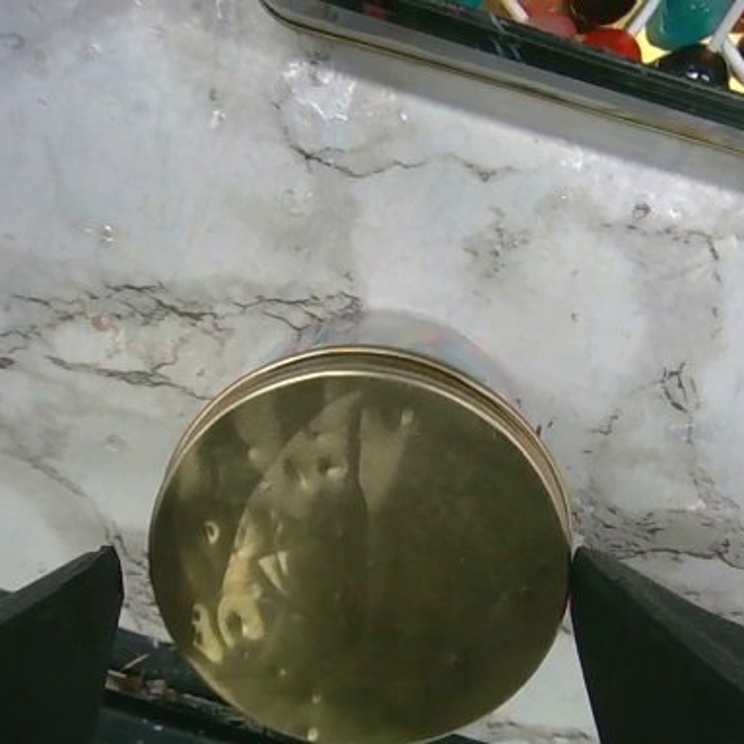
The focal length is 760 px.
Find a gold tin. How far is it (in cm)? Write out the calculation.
Location: (360, 523)
Edge pixels: (186, 657), (539, 437)
Size in pixels = √((539 − 186)² + (657 − 437)²) = 416 px
Real size ≈ 8.4 cm
Depth = focal length × real size / size in pixels = 760 × 8.4 / 416 = 15.3 cm
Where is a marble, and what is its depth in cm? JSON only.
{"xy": [41, 218], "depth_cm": 19.4}
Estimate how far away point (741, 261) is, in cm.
18.8
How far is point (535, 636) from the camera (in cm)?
14.9
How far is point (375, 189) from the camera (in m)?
0.19
